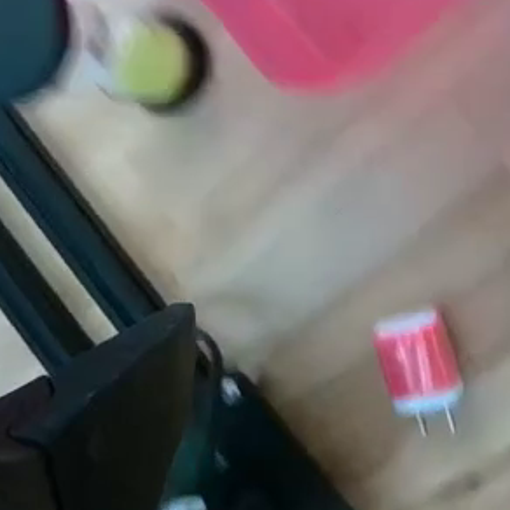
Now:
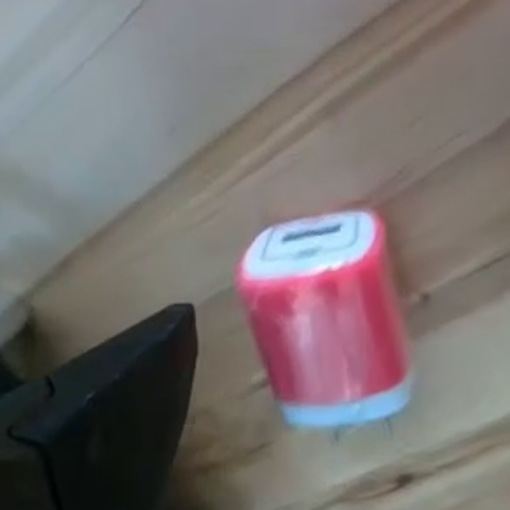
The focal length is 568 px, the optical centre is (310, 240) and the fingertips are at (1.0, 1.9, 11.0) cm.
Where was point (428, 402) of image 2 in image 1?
[482, 421]
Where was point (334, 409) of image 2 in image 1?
[420, 400]
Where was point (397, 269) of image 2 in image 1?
[451, 336]
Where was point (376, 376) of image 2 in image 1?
[441, 378]
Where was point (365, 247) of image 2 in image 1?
[430, 317]
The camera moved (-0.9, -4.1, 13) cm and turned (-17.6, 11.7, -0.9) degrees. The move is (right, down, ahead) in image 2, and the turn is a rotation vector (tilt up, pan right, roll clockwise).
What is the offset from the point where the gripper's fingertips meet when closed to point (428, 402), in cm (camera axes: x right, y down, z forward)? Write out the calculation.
Match in image 1: (482, 421)
Lens distortion: small
With the camera's turn undone = (482, 421) rotated by (17.6, -11.7, 0.9) degrees = (354, 239)
Shift in y = 239 − 402 = -163 px
Pixels from centre = 239 − 240 = -1 px
Depth = (focal length × move down − pixels from centre × move ahead) / shift = (568 × (-4.1) − (-1) × 13) / (-163) = (-2328.8 − (-13)) / (-163) = -2315.8 / (-163) = 14.2 cm
Right of the camera = (x − centre x) × depth / focal length = (428 − 310) × 14.2 / 568 = 2.9 cm
Down from the camera = (y − centre y) × depth / focal length = (402 − 240) × 14.2 / 568 = 4.0 cm
Offset = (right, down, depth) − fingertips = (2.9, 4.0, 14.2) − (1.0, 1.9, 11.0) = (1.9, 2.1, 3.2) cm
Between the fingers? no
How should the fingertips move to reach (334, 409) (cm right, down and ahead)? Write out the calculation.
Match in image 1: (420, 400)
Lens distortion: small
With the camera's turn undone = (420, 400) rotated by (17.6, -11.7, 0.9) degrees = (299, 220)
Shift in y = 220 − 409 = -189 px
Pixels from centre = 220 − 240 = -20 px
Depth = (focal length × move down − pixels from centre × move ahead) / shift = (568 × (-4.1) − (-20) × 13) / (-189) = (-2328.8 − (-260)) / (-189) = -2068.8 / (-189) = 10.9 cm
Right of the camera = (x − centre x) × depth / focal length = (334 − 310) × 10.9 / 568 = 0.5 cm
Down from the camera = (y − centre y) × depth / focal length = (409 − 240) × 10.9 / 568 = 3.2 cm
Offset = (right, down, depth) − fingertips = (0.5, 3.2, 10.9) − (1.0, 1.9, 11.0) = (-0.5, 1.3, -0.1) cm
Between the fingers? maybe
